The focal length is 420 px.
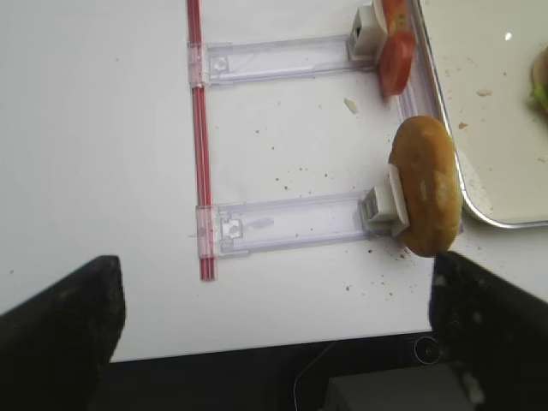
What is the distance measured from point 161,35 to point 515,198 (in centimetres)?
31.2

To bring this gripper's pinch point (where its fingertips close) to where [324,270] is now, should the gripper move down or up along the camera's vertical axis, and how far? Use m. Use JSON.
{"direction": "down", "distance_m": 0.033}

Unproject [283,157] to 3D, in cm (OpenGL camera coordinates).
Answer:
(0.7, 2.2, -32.8)

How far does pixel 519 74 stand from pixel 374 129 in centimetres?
12.8

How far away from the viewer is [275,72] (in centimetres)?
34.9

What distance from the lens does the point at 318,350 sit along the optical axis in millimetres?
512

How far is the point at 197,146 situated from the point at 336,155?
0.359 ft

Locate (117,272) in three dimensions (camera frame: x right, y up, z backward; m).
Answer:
(-0.043, -0.024, -0.116)

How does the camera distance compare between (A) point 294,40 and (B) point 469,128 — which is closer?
(B) point 469,128

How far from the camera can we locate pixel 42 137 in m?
0.34

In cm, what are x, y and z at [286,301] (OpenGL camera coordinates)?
(0.8, -8.3, -29.7)

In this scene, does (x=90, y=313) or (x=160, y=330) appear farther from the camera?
(x=160, y=330)

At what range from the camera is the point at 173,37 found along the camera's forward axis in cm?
36.0

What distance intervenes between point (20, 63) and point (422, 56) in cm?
33.4

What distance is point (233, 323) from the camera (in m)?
0.29

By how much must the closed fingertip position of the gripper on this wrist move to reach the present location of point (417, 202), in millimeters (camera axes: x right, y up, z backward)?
(84, 18, -131)

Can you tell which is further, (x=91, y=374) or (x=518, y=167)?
(x=518, y=167)

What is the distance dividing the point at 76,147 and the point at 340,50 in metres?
0.23

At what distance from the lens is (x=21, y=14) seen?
1.205 ft

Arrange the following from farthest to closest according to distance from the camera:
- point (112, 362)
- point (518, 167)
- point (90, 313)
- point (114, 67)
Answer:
point (114, 67) → point (518, 167) → point (112, 362) → point (90, 313)

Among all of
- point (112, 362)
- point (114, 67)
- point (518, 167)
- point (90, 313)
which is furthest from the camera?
point (114, 67)

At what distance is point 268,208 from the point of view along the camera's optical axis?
316 mm

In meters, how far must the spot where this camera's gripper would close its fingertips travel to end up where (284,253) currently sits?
0.19

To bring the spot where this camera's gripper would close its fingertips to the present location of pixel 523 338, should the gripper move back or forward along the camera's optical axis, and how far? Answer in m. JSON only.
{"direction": "back", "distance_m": 0.041}

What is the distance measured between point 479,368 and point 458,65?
30.6 centimetres

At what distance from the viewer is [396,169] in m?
0.27

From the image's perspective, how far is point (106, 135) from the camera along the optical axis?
1.099 feet
